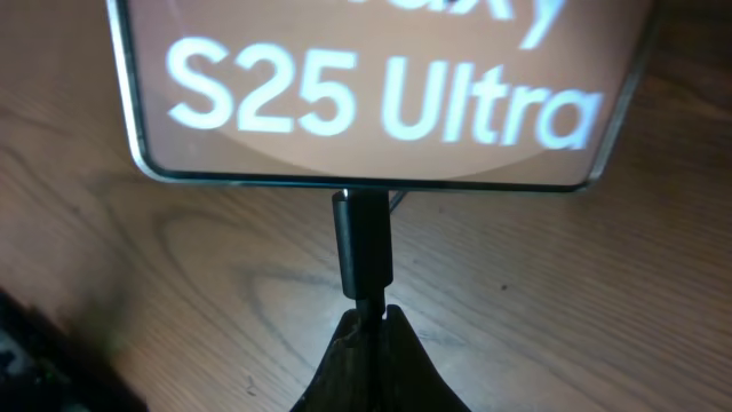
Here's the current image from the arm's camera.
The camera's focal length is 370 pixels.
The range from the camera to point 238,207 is thirty-one centimetres.
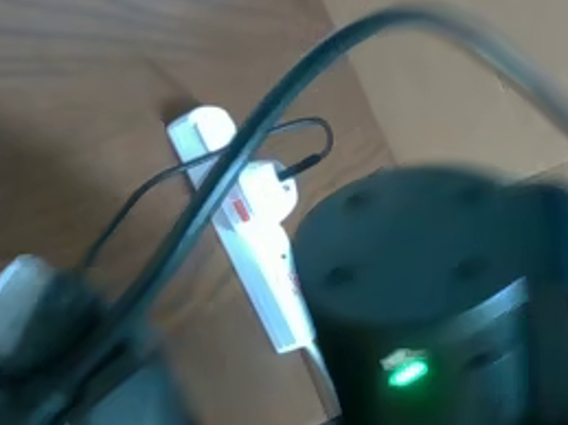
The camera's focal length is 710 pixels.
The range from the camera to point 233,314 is fifty-five centimetres.
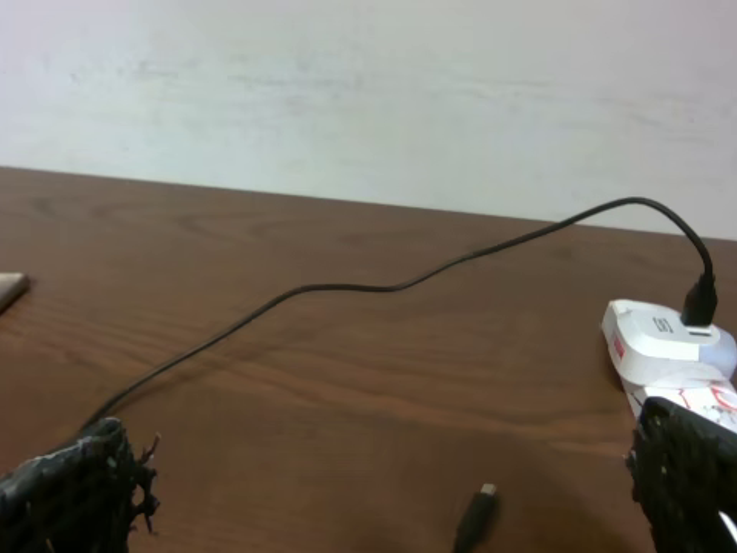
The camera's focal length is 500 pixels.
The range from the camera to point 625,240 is fifty-six centimetres.
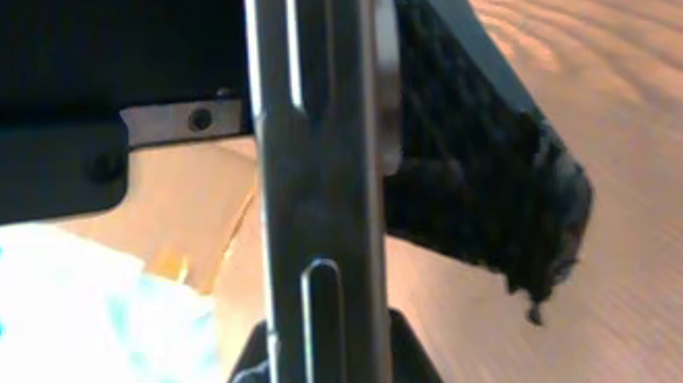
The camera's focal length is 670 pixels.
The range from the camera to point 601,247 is thirty-two centimetres.
